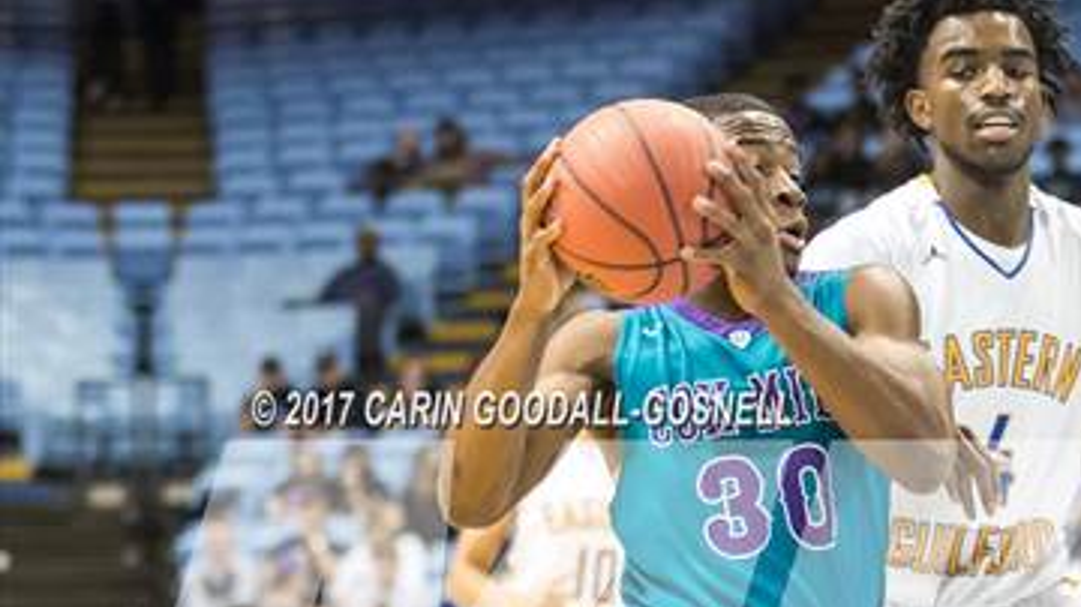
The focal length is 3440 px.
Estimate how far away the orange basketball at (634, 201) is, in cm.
473.4
